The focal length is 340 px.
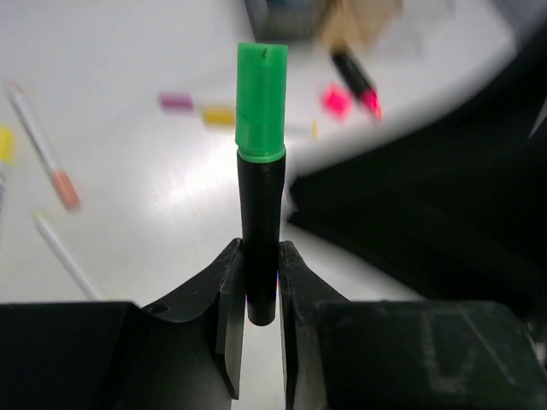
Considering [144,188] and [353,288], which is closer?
[144,188]

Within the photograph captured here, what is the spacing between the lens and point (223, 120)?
0.35 metres

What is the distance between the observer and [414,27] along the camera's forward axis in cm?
46.6

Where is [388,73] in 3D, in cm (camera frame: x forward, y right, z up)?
(43.1, 14.6, 17.6)

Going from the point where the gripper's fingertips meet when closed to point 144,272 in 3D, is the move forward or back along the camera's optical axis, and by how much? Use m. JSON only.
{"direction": "forward", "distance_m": 0.143}

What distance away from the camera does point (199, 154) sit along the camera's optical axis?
1.095ft

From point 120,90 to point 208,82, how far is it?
87mm

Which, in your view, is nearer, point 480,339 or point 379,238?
point 480,339

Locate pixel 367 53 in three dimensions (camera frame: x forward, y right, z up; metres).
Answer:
(0.430, 0.119, 0.203)

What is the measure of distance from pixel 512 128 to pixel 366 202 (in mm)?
44

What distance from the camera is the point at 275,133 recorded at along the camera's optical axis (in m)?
0.10

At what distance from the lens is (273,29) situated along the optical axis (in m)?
0.36

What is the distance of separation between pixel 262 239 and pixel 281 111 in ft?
0.15

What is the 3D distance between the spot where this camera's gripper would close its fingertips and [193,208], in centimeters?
18.5

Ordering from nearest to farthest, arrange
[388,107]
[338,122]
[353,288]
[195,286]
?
[195,286] < [353,288] < [338,122] < [388,107]

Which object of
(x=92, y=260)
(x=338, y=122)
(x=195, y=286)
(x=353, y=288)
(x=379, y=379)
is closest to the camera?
(x=379, y=379)

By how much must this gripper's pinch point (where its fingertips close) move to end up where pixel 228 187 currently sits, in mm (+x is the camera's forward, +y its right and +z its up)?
(184, -41, 38)

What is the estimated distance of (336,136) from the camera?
38.3 centimetres

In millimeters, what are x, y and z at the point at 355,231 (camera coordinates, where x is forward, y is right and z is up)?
(109, 26, -7)

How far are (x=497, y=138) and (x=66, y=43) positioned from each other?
0.38 metres

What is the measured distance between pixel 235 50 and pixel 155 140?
0.14 m

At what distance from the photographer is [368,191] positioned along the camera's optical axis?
10.5 centimetres

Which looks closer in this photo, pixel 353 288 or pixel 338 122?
pixel 353 288

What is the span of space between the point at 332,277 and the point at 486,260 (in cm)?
24.6

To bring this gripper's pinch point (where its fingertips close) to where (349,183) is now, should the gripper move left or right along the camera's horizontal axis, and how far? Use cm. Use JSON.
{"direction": "right", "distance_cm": 2.9}

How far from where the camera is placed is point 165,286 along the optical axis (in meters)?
0.29

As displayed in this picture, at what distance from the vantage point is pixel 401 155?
10.0 cm
